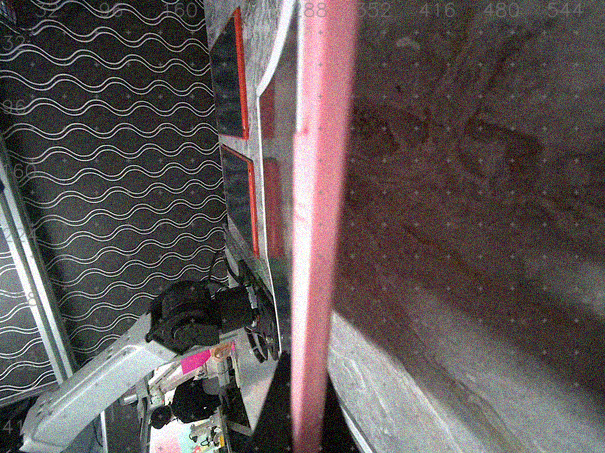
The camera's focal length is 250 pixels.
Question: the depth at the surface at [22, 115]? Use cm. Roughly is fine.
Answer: about 48 centimetres

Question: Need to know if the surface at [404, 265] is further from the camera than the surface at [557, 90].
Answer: yes

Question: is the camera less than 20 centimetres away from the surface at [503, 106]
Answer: yes

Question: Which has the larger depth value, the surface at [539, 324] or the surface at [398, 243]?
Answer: the surface at [398, 243]

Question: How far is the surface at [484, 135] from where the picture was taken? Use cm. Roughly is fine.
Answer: about 9 centimetres

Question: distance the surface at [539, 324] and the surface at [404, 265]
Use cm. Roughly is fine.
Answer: about 6 centimetres

